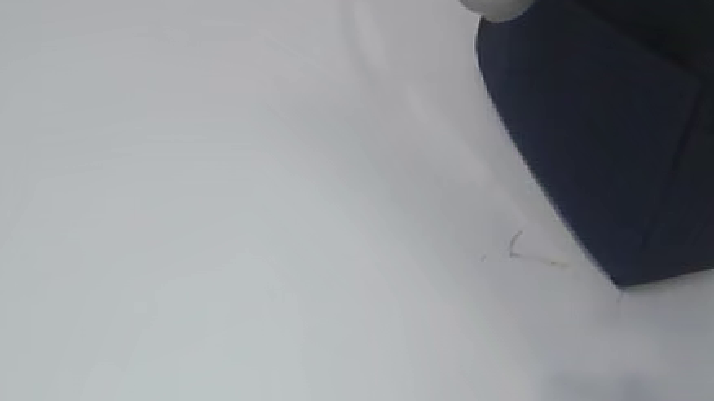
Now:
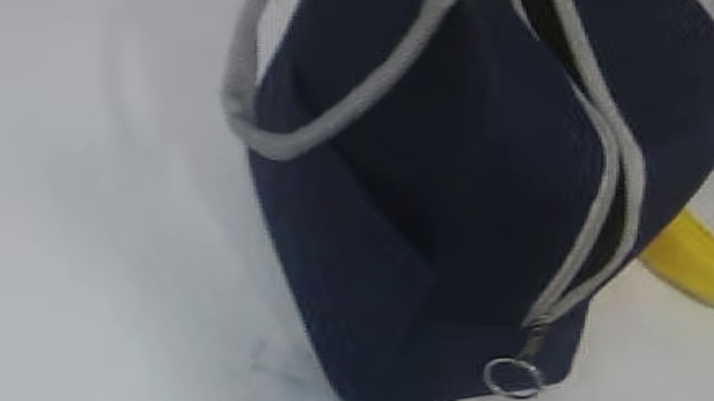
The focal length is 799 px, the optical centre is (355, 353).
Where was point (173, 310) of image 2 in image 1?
[424, 215]
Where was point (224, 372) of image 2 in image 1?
[477, 262]
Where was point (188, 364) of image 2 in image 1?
[441, 259]
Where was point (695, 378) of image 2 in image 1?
out of view
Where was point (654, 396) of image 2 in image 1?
out of view
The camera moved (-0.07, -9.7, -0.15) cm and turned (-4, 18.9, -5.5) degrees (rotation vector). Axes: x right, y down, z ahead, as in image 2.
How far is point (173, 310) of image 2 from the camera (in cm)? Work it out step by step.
Same point in image 1: (424, 215)
Lens distortion: small
Without the rotation = (424, 215) rotated by (4, -18.9, 5.5) degrees = (172, 147)
Shift in y = 147 - 310 = -163 px
Pixels from centre = 147 - 353 = -206 px
Depth = (focal length × move down - pixels from centre × move ahead) / shift = (799 × (-9.7) - (-206) × (-0.15)) / (-163) = (-7750.3 - 30.9) / (-163) = -7781.2 / (-163) = 47.7 cm
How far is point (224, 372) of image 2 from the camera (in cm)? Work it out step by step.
Same point in image 1: (477, 262)
Lens distortion: small
Without the rotation = (477, 262) rotated by (4, -18.9, 5.5) degrees = (222, 204)
Shift in y = 204 - 372 = -168 px
Pixels from centre = 204 - 353 = -149 px
Depth = (focal length × move down - pixels from centre × move ahead) / shift = (799 × (-9.7) - (-149) × (-0.15)) / (-168) = (-7750.3 - 22.35) / (-168) = -7772.65 / (-168) = 46.3 cm
